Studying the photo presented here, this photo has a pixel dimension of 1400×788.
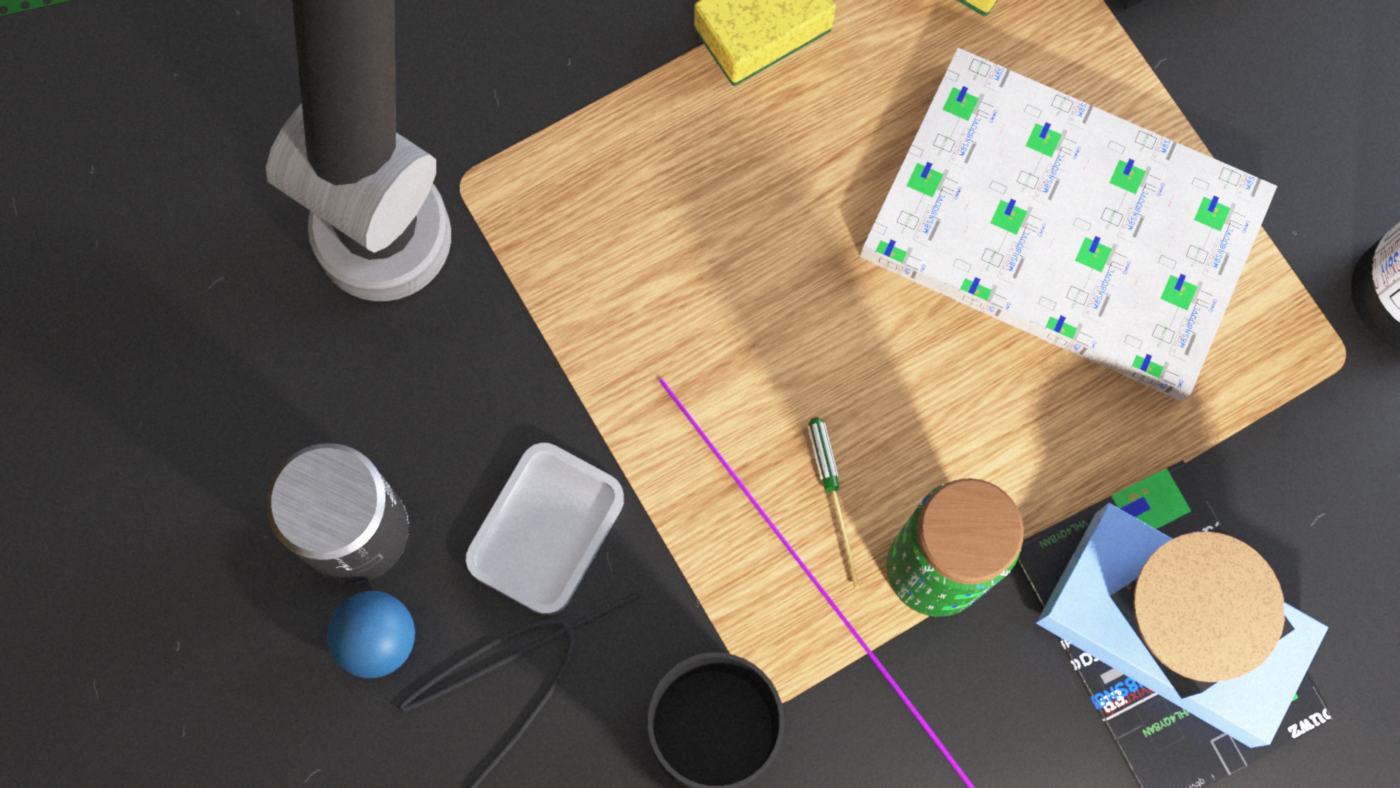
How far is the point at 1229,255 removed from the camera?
4.067ft

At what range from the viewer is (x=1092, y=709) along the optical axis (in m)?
1.182

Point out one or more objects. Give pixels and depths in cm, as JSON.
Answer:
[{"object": "jar", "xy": [955, 547], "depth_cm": 105.2}, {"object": "sponge", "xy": [759, 31], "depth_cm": 125.8}]

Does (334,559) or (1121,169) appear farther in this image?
(1121,169)

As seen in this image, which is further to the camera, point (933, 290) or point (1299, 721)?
point (933, 290)

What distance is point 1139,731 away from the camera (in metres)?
1.166

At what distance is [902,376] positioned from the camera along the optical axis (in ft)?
4.057

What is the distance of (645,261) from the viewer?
125.5 centimetres

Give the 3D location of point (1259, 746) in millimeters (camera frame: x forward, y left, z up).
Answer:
(1165, -370, -233)

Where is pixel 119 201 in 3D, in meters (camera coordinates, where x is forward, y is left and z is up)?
(1.262, 0.415, 0.138)

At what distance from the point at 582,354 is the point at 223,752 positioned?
0.360 meters

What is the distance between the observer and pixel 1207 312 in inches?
48.38

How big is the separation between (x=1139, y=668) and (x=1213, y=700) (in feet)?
0.166

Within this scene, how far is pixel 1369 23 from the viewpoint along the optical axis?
4.300 ft

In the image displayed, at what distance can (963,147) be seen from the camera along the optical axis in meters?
1.257

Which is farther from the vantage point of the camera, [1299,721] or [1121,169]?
[1121,169]

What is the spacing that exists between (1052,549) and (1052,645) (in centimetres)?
6.5

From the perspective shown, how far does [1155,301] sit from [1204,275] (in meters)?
0.041
